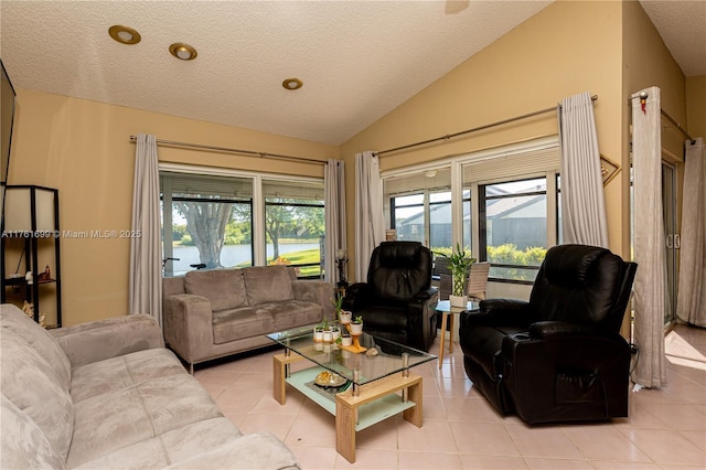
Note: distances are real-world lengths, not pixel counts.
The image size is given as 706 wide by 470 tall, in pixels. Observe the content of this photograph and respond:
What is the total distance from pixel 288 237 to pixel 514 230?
9.31 ft

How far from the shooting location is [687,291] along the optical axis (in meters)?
3.92

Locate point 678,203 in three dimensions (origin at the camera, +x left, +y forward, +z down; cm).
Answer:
(-383, 404, -37)

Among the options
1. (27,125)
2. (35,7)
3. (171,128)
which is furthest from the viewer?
(171,128)

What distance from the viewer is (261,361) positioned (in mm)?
3232

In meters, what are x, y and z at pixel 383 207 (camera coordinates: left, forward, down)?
(-0.41, 4.66, -0.37)

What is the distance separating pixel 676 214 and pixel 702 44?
180 centimetres

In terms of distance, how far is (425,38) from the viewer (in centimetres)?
313

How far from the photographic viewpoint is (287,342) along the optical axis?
2436 mm

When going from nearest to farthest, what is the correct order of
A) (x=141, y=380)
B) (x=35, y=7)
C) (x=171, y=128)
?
(x=141, y=380), (x=35, y=7), (x=171, y=128)

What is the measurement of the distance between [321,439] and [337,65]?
3.08m

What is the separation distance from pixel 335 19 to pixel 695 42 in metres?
3.66

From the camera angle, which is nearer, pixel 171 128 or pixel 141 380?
pixel 141 380

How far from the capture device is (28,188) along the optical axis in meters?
2.77

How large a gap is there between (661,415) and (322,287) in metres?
2.87

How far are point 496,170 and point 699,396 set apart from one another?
92.8 inches

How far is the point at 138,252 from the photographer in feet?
11.1

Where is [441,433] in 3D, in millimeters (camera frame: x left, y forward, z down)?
(-523, 2025, 1167)

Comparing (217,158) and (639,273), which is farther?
(217,158)

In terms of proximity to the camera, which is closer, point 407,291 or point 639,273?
point 639,273

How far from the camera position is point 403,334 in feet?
10.4

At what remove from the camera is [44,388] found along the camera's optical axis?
1.27 metres

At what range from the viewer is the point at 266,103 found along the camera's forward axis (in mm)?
3768
